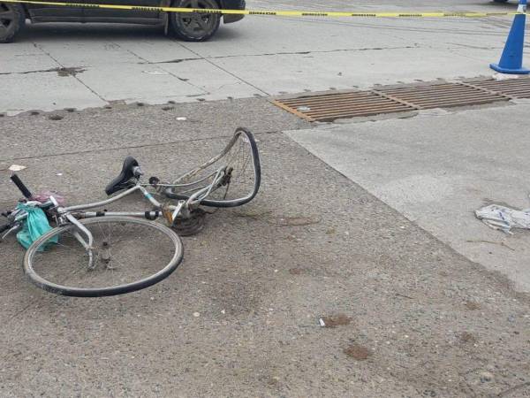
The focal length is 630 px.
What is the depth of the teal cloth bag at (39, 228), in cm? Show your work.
Opposite edges: (27, 203), (27, 248)
Real size ≈ 29.1 cm
Size in the image = 248 - 203 = 45 px
Distance from the camera = focal length * real size / size in the image = 630 * 29.1 / 45 = 407.4 cm
